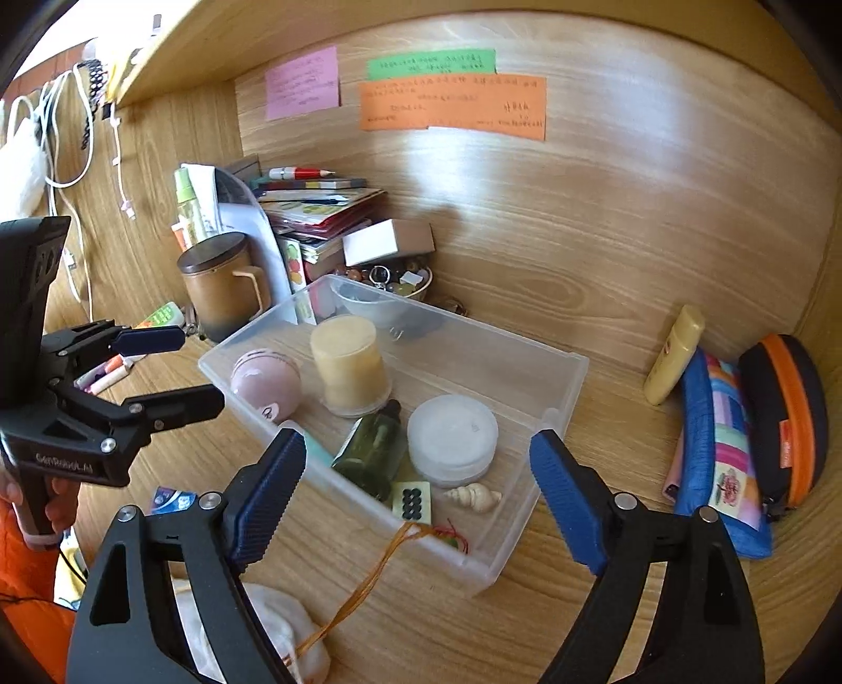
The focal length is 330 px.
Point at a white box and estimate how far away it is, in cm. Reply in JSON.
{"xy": [390, 238], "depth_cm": 29.9}
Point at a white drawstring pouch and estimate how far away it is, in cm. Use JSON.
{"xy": [282, 613], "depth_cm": 13.8}
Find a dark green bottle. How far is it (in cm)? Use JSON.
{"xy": [369, 459], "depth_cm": 18.9}
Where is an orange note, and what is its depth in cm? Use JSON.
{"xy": [501, 103], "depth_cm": 22.7}
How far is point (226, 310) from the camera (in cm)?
32.6
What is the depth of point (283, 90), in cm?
31.4
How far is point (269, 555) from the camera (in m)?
0.177
